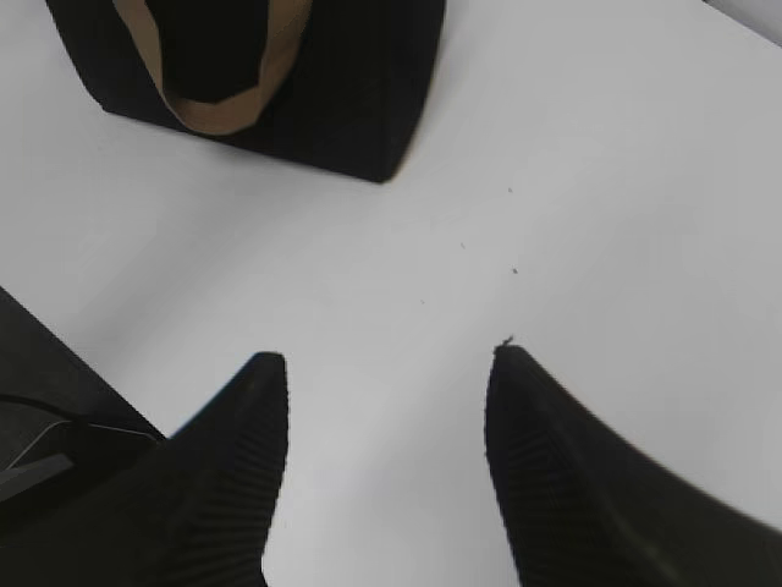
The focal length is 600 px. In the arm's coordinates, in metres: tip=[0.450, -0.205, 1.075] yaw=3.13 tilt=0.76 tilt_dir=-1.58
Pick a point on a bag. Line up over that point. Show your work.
Bag: at (342, 99)
Spot straight below the gripper: (381, 454)
Offset right in the picture ≈ -0.023 m
Offset up in the picture ≈ 0.213 m
Picture right, in the arm's axes = (cos(yaw), sin(yaw)) = (cos(3.13), sin(3.13)) = (-1.000, 0.012)
Picture up, in the arm's axes = (-sin(yaw), cos(yaw)) = (-0.012, -1.000)
Move = offset right × picture right + offset up × picture up = -0.023 × (-1.000, 0.012) + 0.213 × (-0.012, -1.000) = (0.020, -0.213) m
Goal = tip + move = (0.450, -0.205) + (0.020, -0.213) = (0.470, -0.418) m
Distance to move = √(0.020² + (-0.213)²) = 0.214 m
Lined up to begin with (within 0.02 m)? 0.214 ≥ 0.02, so no
